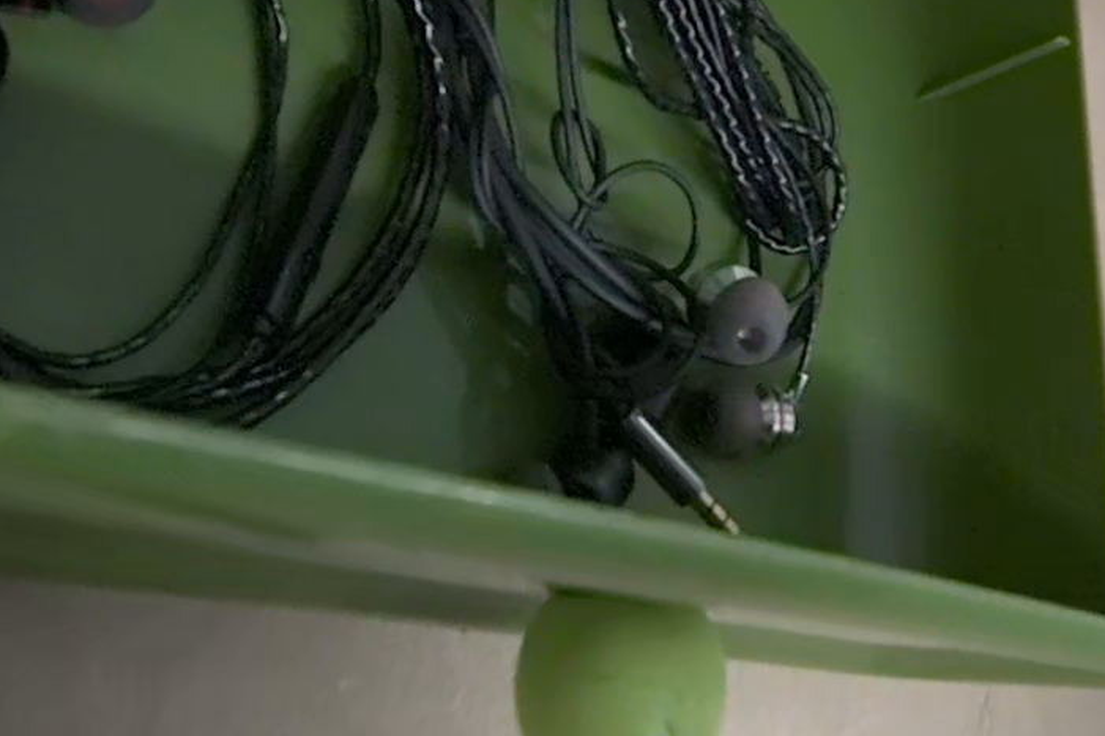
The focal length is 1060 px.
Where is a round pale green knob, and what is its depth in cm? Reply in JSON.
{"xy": [618, 665], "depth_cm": 10.8}
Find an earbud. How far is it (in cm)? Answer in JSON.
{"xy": [744, 311], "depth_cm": 14.9}
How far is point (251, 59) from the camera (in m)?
0.138
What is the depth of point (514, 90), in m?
0.165
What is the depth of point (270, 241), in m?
0.135
